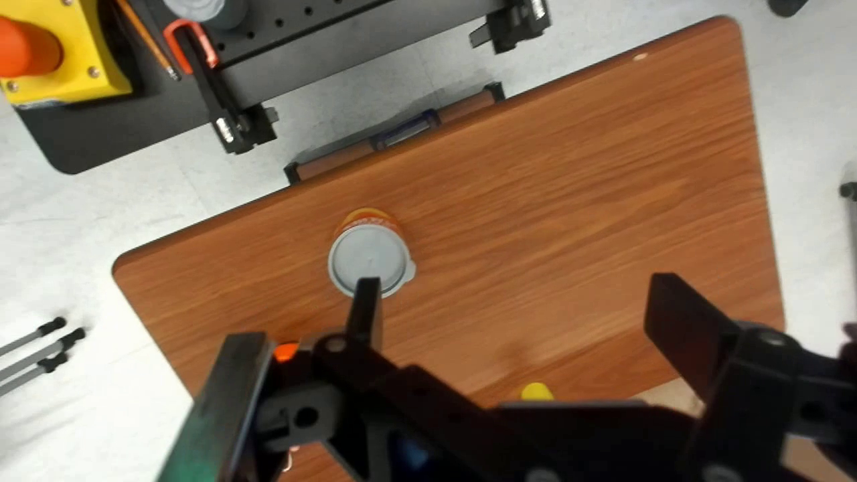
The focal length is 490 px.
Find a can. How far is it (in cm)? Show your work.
Pixel: (370, 255)
Edge pixels: (329, 252), (409, 252)
Span in pixels = 409 - 329 = 80 px
Physical span ≈ 6.2 cm
Distance = focal length × physical span / span in pixels = 490 × 6.2 / 80 = 38.0 cm
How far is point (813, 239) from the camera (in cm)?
128.9
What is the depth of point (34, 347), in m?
1.172
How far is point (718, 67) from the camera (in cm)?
42.7
